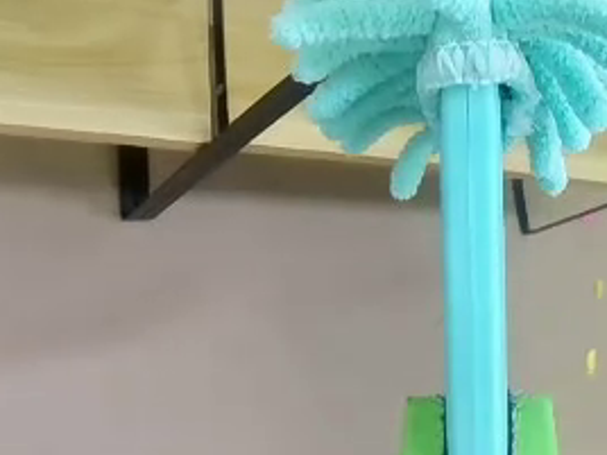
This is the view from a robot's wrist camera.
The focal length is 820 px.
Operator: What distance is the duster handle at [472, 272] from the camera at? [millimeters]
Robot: 126mm.
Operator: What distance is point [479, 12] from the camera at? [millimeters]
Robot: 122mm.
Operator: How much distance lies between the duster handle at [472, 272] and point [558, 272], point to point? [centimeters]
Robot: 73.0cm.
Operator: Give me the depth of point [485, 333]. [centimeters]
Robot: 12.5cm.
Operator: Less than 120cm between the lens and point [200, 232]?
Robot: Yes.
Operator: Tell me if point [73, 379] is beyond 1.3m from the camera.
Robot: No.
